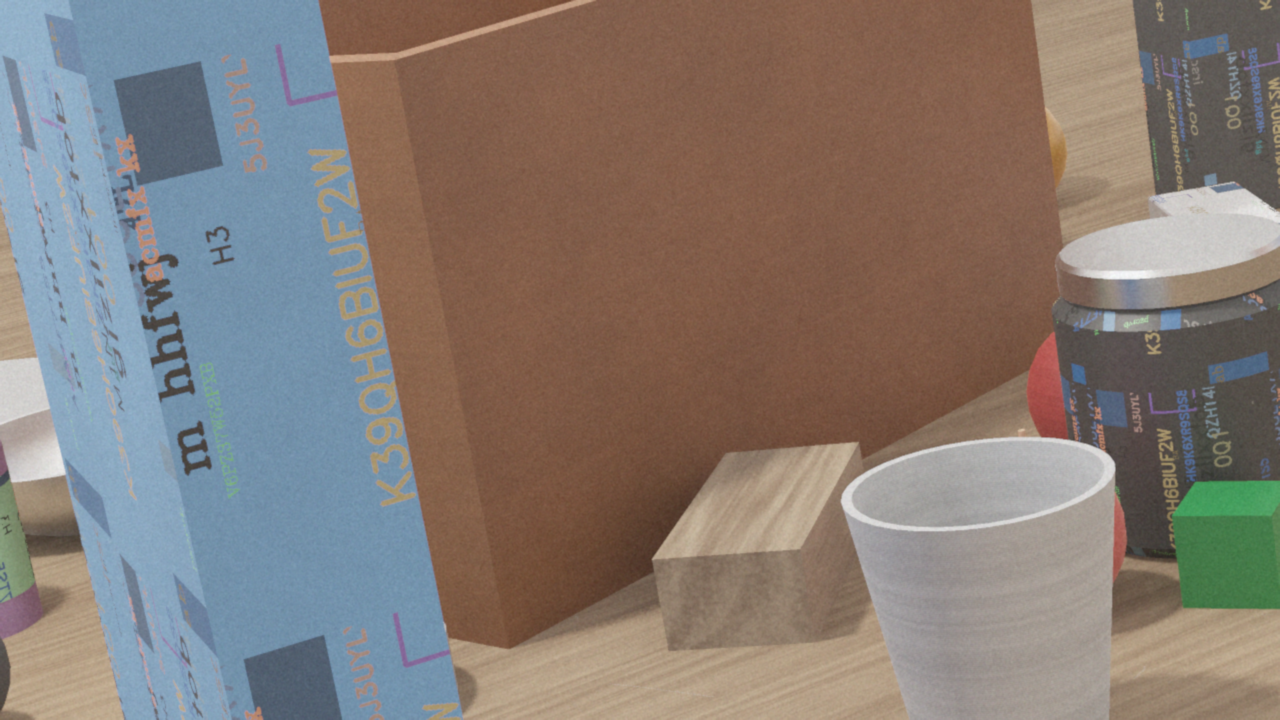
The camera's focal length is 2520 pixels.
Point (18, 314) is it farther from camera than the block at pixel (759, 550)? yes
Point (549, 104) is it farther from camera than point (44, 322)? yes
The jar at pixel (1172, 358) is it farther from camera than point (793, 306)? no
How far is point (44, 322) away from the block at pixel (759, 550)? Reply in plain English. Estimated: 28.2 centimeters.
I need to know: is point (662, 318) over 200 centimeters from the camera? no
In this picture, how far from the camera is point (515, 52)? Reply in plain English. Roughly 91.1 centimeters.
